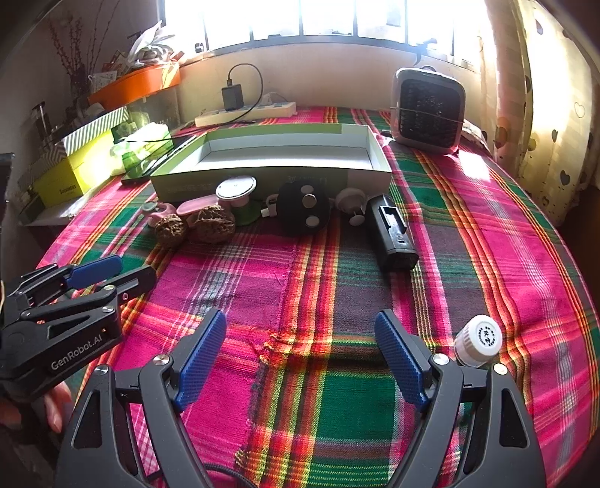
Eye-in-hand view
how far is it the black studded disc at column 304, row 212 to the small fan heater at column 428, row 113
[centimetres] A rough figure will do.
roughly 26 cm
If I'm looking through this camera, how far away is the black battery pack at column 392, row 233, in centimetres? A rough figure will do.
roughly 14 cm
which one closer to camera, the white bottle at column 479, row 341 or the black studded disc at column 304, row 212?
the white bottle
Distance of the surface at column 227, row 96 from camera < 100 cm? Return a boolean.
true
Who's farther from the camera here, the small fan heater at column 428, row 113 or the open shallow box at column 270, row 184?
the small fan heater
Determine whether the surface at column 166, row 298 is positioned at a distance of less than 30 cm from the camera. Return a boolean.
true
